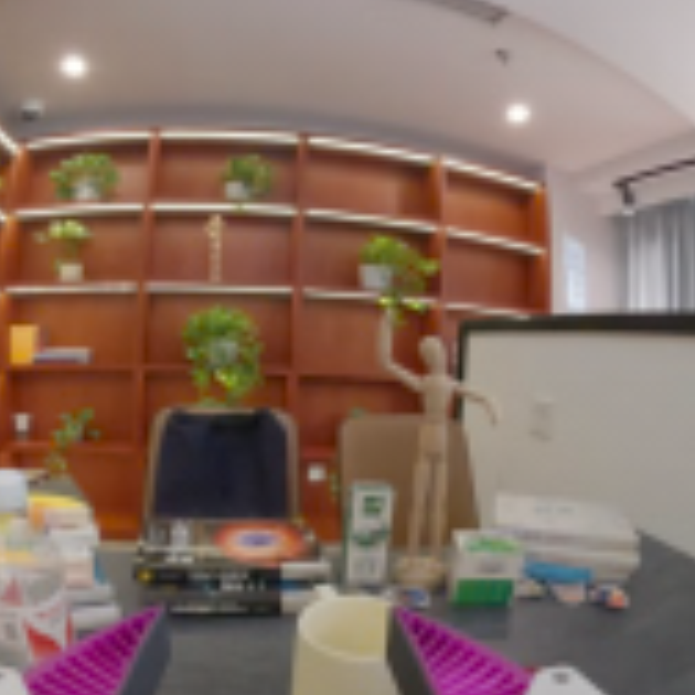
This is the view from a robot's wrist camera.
Range to point (201, 206)?
a. 0.65 m b. 2.40 m c. 1.01 m d. 1.55 m
b. 2.40 m
If I'm looking through this camera, how far away is the small black-framed screen at (223, 493)?
a. 2.22 m b. 1.09 m c. 0.26 m d. 0.54 m
b. 1.09 m
Which lies at a shorter distance from the camera: point (537, 510) or point (488, 493)?
a. point (488, 493) b. point (537, 510)
b. point (537, 510)
is point (129, 526) more distant from the lens than point (631, 228)
a. No b. Yes
a. No
Determine the distance from the small black-framed screen at (223, 493) to point (537, 510).
a. 2.91 m b. 5.79 m c. 1.46 m d. 0.74 m
d. 0.74 m
Could you estimate how far point (179, 190) is from the camera?
a. 1.00 m b. 0.64 m c. 1.57 m d. 2.47 m
d. 2.47 m
Find the distance between point (631, 228) and point (129, 526).
a. 2.18 m b. 3.62 m c. 1.31 m
b. 3.62 m
If I'm looking through this camera, how far away is point (317, 421)?
a. 2.62 m b. 1.34 m
a. 2.62 m
